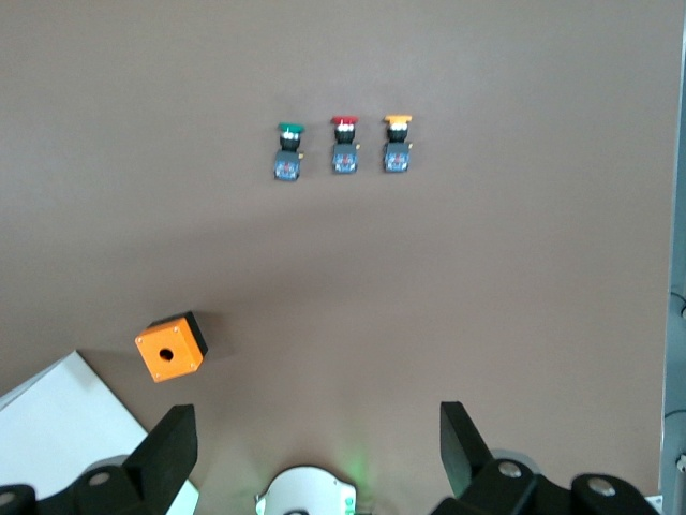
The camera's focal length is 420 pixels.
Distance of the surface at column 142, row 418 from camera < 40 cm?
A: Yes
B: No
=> B: No
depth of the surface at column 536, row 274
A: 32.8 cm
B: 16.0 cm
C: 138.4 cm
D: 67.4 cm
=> D: 67.4 cm
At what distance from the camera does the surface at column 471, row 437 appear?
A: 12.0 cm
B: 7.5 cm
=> A: 12.0 cm
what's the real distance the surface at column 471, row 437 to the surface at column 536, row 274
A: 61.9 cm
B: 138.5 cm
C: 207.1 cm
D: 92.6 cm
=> A: 61.9 cm
